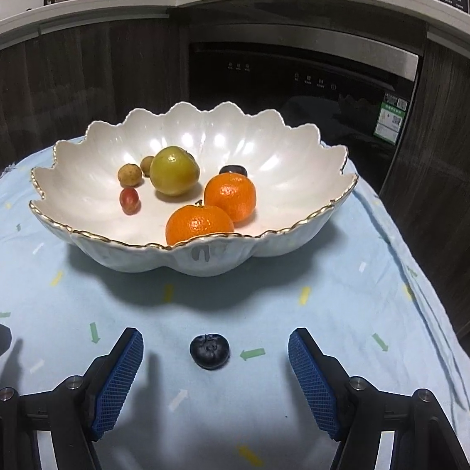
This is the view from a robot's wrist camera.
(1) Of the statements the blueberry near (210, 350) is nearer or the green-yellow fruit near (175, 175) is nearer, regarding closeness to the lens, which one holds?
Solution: the blueberry is nearer
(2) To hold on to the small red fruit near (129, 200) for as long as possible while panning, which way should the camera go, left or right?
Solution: left
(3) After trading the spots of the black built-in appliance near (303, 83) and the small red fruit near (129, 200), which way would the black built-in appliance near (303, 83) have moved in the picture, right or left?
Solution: left
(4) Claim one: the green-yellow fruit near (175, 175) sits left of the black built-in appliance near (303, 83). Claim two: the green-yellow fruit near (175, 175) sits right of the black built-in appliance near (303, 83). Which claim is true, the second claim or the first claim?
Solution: the first claim
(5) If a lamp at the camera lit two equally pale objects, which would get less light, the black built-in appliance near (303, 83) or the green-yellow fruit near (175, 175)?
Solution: the black built-in appliance
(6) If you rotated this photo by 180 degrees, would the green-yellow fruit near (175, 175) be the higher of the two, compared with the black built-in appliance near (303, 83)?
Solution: yes
